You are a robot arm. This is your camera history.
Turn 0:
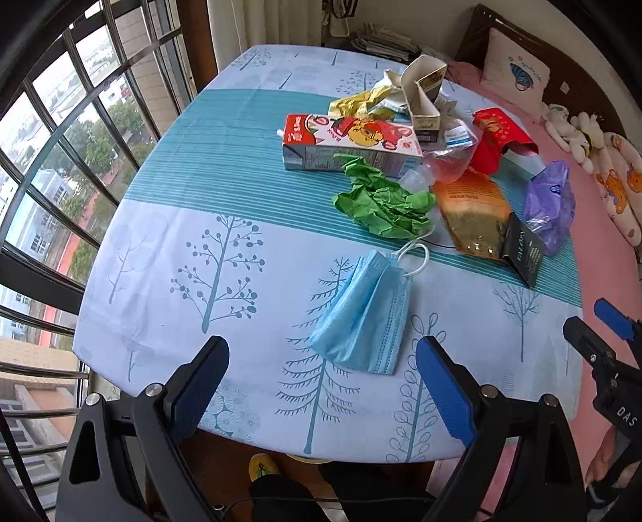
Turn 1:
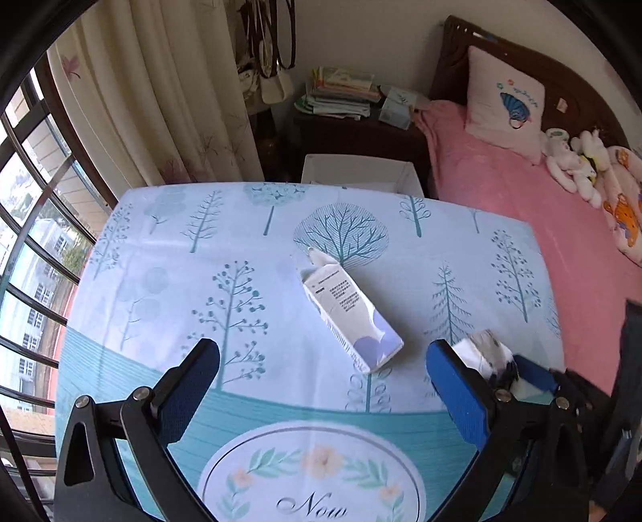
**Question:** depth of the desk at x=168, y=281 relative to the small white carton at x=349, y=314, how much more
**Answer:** 0.047 m

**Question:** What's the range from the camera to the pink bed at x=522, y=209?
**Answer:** 0.469 m

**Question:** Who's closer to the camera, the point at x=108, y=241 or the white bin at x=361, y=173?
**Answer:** the point at x=108, y=241

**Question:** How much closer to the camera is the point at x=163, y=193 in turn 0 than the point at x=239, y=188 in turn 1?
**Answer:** 0.071 m

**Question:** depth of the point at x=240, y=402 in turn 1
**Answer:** 0.181 m

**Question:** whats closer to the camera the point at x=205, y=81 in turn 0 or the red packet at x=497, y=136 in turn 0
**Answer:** the red packet at x=497, y=136 in turn 0

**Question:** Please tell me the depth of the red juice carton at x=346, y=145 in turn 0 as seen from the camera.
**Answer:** 0.205 m

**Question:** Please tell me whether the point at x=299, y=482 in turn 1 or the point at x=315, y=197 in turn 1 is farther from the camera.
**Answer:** the point at x=315, y=197 in turn 1

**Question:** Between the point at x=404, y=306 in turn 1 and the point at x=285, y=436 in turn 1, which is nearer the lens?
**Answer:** the point at x=285, y=436 in turn 1

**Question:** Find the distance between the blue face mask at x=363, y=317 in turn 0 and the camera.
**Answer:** 0.169 m

